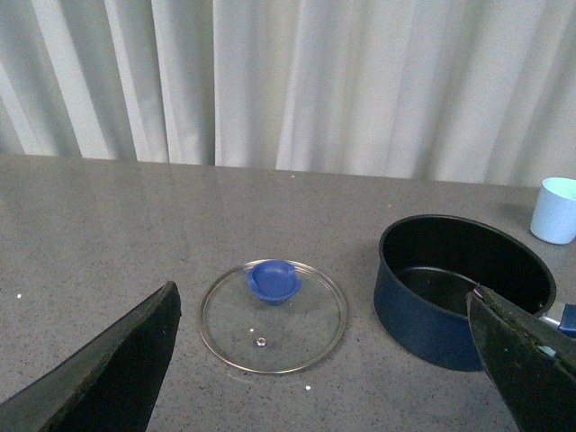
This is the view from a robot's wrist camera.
Input: Gripper-frame vertical error to the lid at (273, 316)?
Output: down 0.231 m
Input: How far are the gripper fingertips from the pot at (460, 288)?
Output: 0.412 m
Input: What's the sideways correction so the jaws line up with the lid at (273, 316)?
Output: left 0.025 m
Input: fingertips to the lid at (273, 316), forward component along the tool axis only?
Output: 0.226 m
